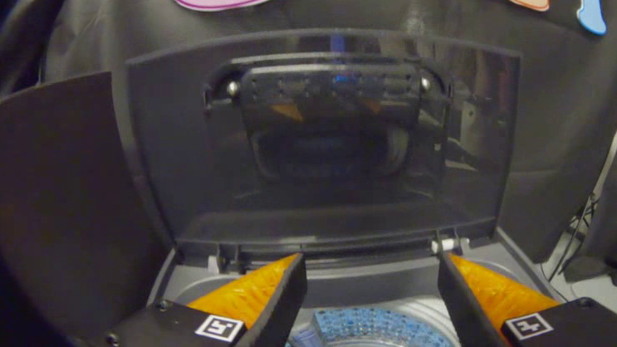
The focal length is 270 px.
<question>How far away does pixel x=531, y=61 sit from the point where this was shot?</question>
<answer>roughly 32.8 cm</answer>
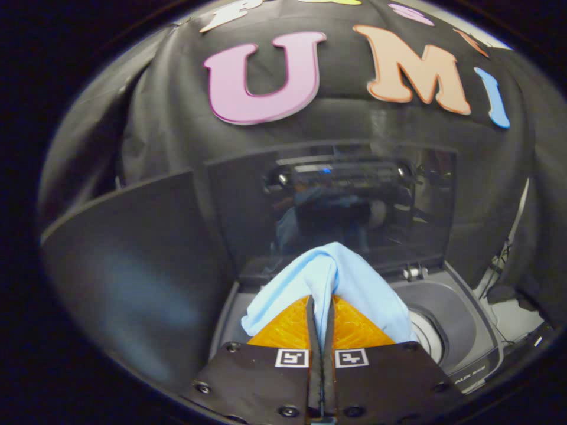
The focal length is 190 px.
<question>How far away does pixel x=256, y=159 sit from the point where this was shot?</question>
<answer>roughly 42.0 cm</answer>
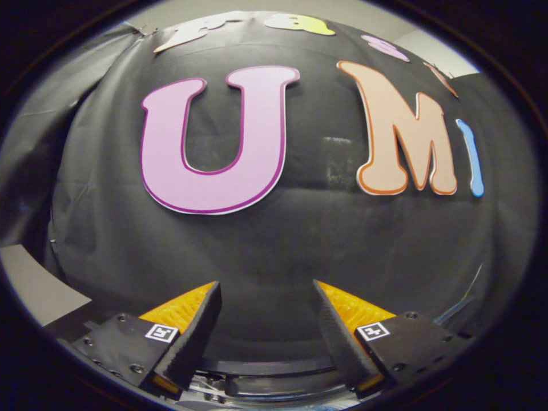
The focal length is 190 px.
<question>How far away does pixel x=306, y=93 sit from the point where this was shot?</question>
<answer>roughly 24.7 cm</answer>
